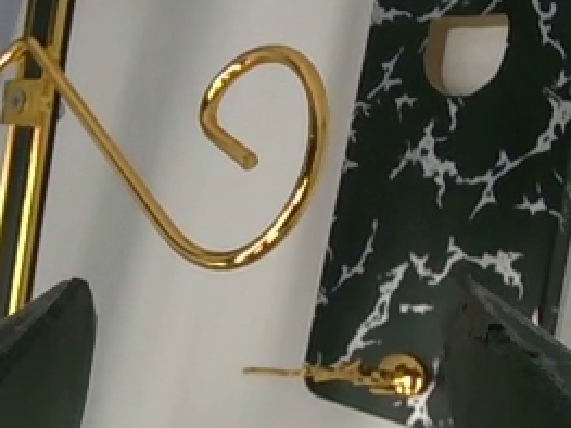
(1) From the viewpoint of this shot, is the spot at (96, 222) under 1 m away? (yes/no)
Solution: yes
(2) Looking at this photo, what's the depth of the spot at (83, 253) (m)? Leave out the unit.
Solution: 0.697
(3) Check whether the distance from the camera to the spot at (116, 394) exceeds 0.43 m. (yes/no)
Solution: yes
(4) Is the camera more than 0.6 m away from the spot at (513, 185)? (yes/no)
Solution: no
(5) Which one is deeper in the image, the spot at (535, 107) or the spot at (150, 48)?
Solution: spot at (150, 48)
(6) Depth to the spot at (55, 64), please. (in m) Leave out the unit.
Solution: 0.261
